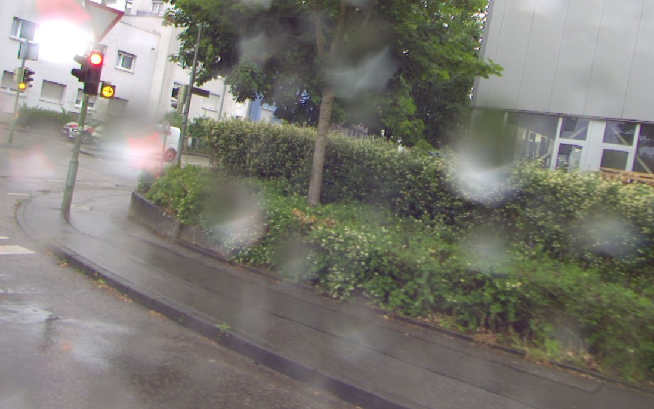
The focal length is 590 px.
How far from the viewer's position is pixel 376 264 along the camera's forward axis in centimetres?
661

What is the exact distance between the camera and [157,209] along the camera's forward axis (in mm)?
10362

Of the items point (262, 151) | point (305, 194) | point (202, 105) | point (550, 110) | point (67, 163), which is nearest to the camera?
point (305, 194)

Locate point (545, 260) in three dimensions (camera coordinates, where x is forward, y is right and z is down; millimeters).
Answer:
(6787, 2478, 596)

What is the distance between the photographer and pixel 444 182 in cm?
808

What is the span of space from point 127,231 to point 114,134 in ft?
70.4

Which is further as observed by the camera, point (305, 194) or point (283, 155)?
point (283, 155)

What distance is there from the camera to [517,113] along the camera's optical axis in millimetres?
17543

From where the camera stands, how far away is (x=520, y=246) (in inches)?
294

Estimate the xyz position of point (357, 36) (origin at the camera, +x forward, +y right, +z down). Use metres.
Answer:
(9.06, 0.47, -2.52)

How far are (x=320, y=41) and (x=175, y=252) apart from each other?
3.83m

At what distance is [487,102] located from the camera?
18.2 m

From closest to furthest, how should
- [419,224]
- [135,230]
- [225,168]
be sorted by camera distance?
[419,224]
[135,230]
[225,168]

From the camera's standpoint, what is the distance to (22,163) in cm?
2010

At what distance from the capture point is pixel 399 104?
34.5 feet

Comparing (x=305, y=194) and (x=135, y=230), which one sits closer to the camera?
(x=305, y=194)

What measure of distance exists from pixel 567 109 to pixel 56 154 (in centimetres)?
2023

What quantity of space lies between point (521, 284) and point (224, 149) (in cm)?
805

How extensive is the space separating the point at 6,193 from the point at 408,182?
32.0 feet

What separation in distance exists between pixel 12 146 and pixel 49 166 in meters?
3.96

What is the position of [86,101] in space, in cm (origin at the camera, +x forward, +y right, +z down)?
(4101, -1702, -702)

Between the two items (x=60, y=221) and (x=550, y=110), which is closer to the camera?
(x=60, y=221)

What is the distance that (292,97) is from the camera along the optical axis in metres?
16.3
